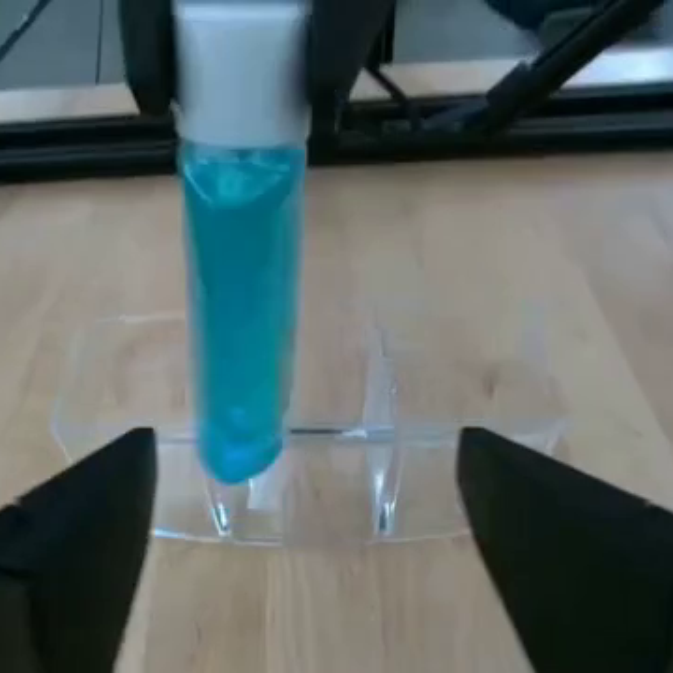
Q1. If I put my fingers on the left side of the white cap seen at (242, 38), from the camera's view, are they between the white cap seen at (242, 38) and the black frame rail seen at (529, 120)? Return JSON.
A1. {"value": "no"}

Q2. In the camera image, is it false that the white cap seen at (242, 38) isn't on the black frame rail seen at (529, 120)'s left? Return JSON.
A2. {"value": "yes"}

